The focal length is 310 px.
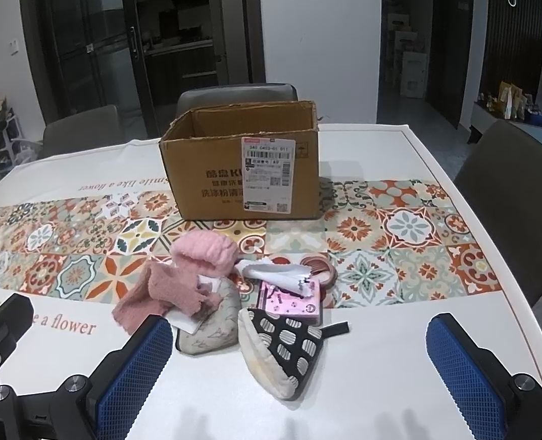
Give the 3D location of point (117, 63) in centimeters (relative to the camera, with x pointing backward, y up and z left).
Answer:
(-167.9, 102.1, 102.7)

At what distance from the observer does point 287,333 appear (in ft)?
0.98

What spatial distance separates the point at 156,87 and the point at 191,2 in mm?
1131

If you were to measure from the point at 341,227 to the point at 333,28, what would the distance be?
126.0 centimetres

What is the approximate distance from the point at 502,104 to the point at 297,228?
7.550ft

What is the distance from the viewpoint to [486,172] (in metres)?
0.52

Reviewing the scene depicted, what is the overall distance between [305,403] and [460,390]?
0.24m

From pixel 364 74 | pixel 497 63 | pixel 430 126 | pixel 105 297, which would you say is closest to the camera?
pixel 105 297

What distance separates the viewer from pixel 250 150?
1.380 ft

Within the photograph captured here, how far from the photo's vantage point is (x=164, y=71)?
3236mm

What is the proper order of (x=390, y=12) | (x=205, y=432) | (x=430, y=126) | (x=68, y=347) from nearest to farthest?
(x=205, y=432) → (x=68, y=347) → (x=430, y=126) → (x=390, y=12)

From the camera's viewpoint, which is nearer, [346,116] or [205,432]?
[205,432]

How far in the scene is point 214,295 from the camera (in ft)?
1.15

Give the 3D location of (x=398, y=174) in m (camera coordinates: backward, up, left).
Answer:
(-0.577, 0.091, -0.251)

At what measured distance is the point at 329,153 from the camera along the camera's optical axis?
26.21 inches

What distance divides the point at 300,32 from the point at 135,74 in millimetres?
967

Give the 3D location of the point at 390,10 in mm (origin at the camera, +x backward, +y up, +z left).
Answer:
(-3075, 2679, -1437)

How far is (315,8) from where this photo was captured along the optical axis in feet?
4.03

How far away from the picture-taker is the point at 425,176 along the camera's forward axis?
0.56 metres

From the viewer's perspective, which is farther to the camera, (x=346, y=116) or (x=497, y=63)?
(x=497, y=63)

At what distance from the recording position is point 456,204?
0.48 meters

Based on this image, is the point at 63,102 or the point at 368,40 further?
the point at 63,102

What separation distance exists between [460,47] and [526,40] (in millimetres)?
693
